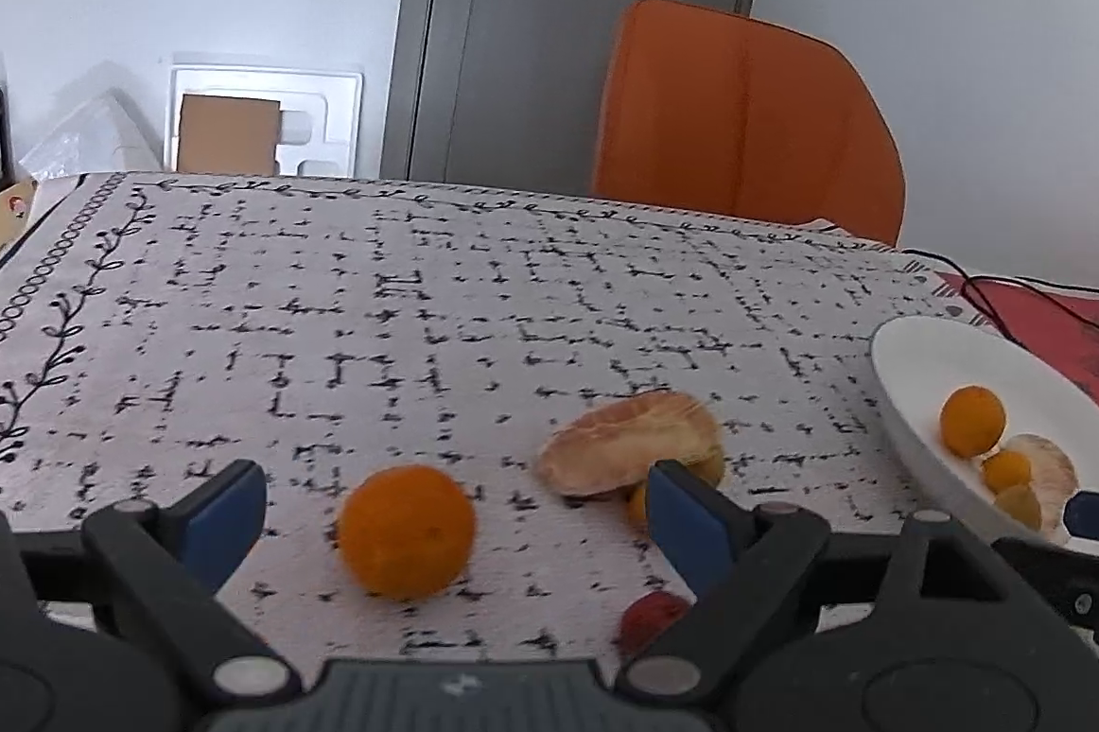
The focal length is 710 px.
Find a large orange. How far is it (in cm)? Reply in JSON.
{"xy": [406, 546], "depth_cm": 19.0}
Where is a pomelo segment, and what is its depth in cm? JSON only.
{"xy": [632, 444], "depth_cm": 24.9}
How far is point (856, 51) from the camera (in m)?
1.234
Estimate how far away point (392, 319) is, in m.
0.341
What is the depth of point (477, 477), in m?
0.254
